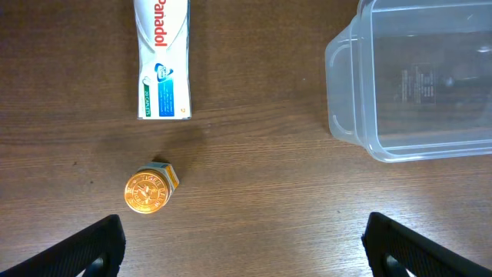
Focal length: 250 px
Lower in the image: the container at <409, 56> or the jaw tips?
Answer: The jaw tips
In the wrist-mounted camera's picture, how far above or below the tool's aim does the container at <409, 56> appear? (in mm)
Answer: 32 mm up
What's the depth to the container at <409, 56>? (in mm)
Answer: 289 mm
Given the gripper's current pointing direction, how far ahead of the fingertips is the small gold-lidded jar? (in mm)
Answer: 110 mm
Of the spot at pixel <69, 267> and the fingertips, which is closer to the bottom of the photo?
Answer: The spot at pixel <69, 267>
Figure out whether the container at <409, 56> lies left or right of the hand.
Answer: Right
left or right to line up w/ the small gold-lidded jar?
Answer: Left
